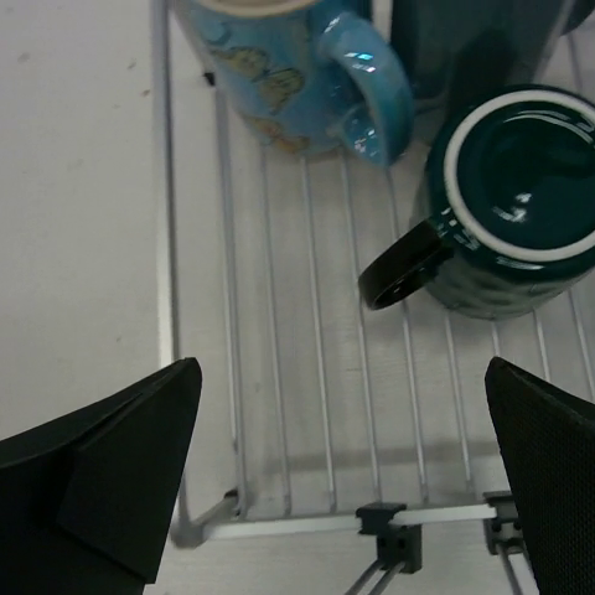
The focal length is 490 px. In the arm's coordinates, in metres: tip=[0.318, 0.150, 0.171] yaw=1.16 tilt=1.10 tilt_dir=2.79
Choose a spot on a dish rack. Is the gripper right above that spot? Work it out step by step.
Dish rack: pixel (357, 405)
Spot straight below the gripper: (376, 389)
Error right in the image ≈ -0.012 m
Error up in the image ≈ -0.011 m
Image right, in the arm's axes = (cos(yaw), sin(yaw)) = (cos(1.16), sin(1.16)) = (0.399, 0.917)
Image up, in the arm's axes = (-sin(yaw), cos(yaw)) = (-0.917, 0.399)
Move = error right × image right + error up × image up = -0.012 × (0.399, 0.917) + (-0.011) × (-0.917, 0.399) = (0.005, -0.015) m
New position = tip + move = (0.318, 0.150) + (0.005, -0.015) = (0.323, 0.135) m
Distance to move = √(0.005² + (-0.015)²) = 0.016 m
Lined up (within 0.02 m)? 0.016 < 0.02, so yes
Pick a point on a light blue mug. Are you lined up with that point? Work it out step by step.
Light blue mug: pixel (314, 79)
Spot straight below the gripper: (376, 389)
Error right in the image ≈ -0.016 m
Error up in the image ≈ 0.130 m
Image right, in the arm's axes = (cos(yaw), sin(yaw)) = (cos(1.16), sin(1.16)) = (0.399, 0.917)
Image up, in the arm's axes = (-sin(yaw), cos(yaw)) = (-0.917, 0.399)
Move = error right × image right + error up × image up = -0.016 × (0.399, 0.917) + 0.130 × (-0.917, 0.399) = (-0.126, 0.037) m
New position = tip + move = (0.318, 0.150) + (-0.126, 0.037) = (0.192, 0.187) m
Distance to move = √((-0.126)² + 0.037²) = 0.131 m
Lined up (within 0.02 m)? 0.131 ≥ 0.02, so no
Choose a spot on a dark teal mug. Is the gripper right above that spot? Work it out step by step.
Dark teal mug: pixel (526, 201)
Spot straight below the gripper: (376, 389)
Error right in the image ≈ 0.067 m
Error up in the image ≈ 0.063 m
Image right, in the arm's axes = (cos(yaw), sin(yaw)) = (cos(1.16), sin(1.16)) = (0.399, 0.917)
Image up, in the arm's axes = (-sin(yaw), cos(yaw)) = (-0.917, 0.399)
Move = error right × image right + error up × image up = 0.067 × (0.399, 0.917) + 0.063 × (-0.917, 0.399) = (-0.031, 0.087) m
New position = tip + move = (0.318, 0.150) + (-0.031, 0.087) = (0.287, 0.237) m
Distance to move = √((-0.031)² + 0.087²) = 0.092 m
Lined up (within 0.02 m)? 0.092 ≥ 0.02, so no
